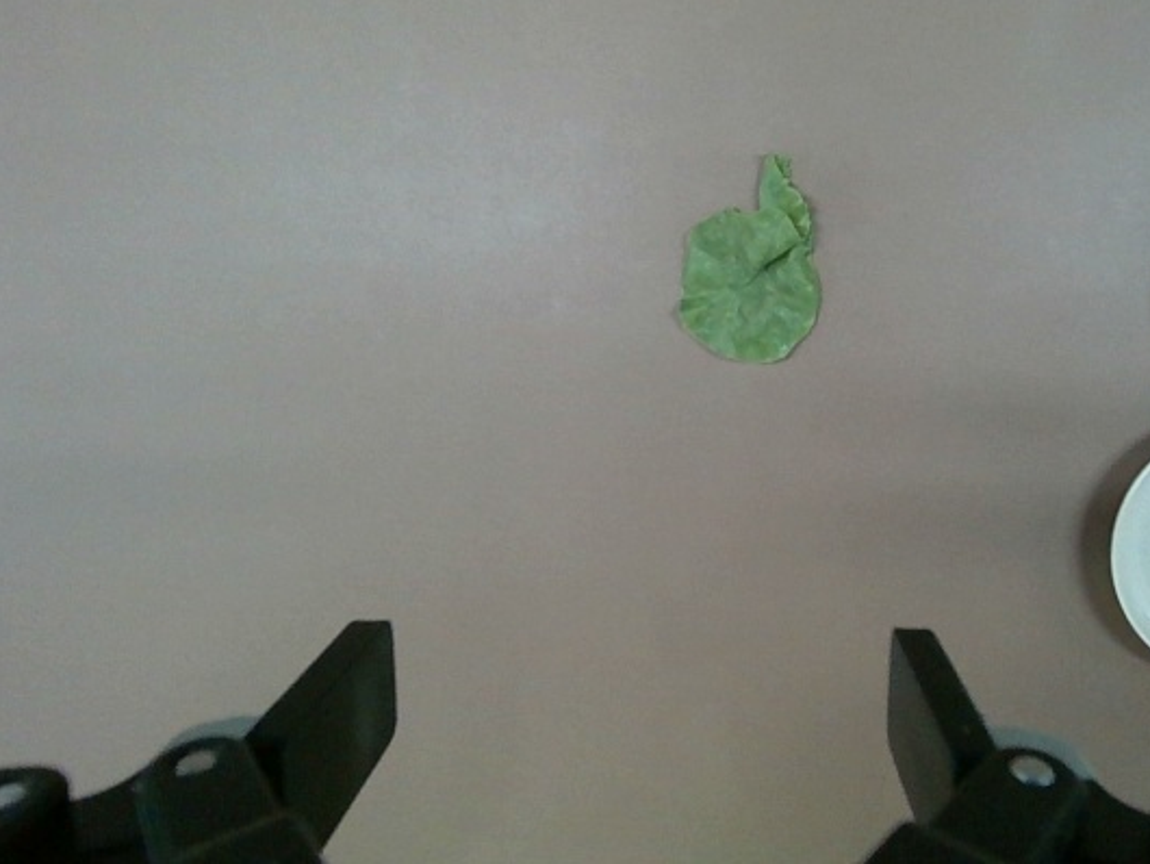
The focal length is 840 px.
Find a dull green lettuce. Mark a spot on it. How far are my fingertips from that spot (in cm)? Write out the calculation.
Where the fingertips would meet: at (644, 670), depth: about 16.4 cm
Dull green lettuce: at (749, 283), depth: about 61.7 cm
Ahead = object depth - fingertip depth = 61.7 - 16.4 = 45.3 cm
Right of the fingertips: about 4.9 cm
Down from the fingertips: about -11.3 cm
Straight-line distance = sqrt(ahead^2 + right^2 + down^2) = sqrt(45.3^2 + 4.9^2 + (-11.3)^2) = 46.9 cm
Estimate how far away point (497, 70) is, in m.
0.617
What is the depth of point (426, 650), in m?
0.660
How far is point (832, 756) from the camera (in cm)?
65.1
